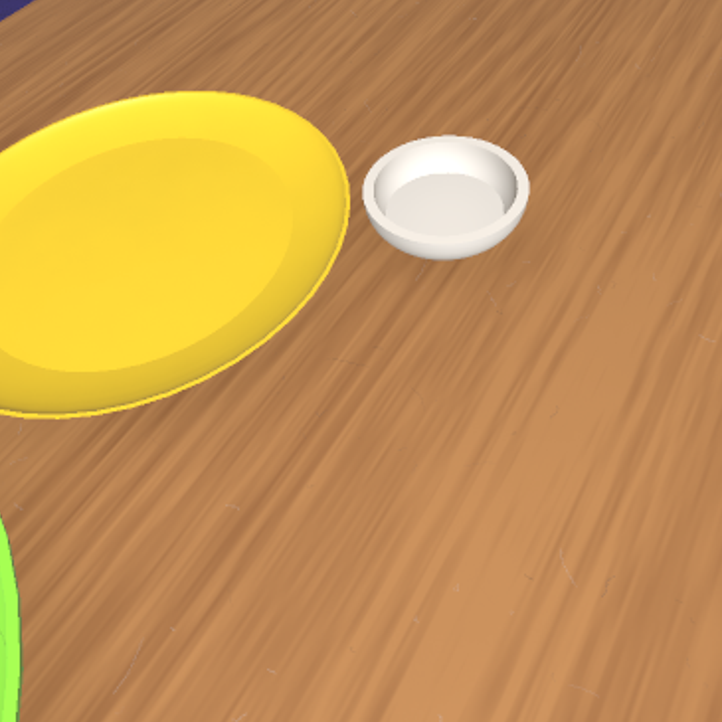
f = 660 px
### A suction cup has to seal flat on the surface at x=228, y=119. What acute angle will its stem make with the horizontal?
70°

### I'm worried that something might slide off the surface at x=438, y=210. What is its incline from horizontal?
0°

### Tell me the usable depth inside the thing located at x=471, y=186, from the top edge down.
1.2 cm

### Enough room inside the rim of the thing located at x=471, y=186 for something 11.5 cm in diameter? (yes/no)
no

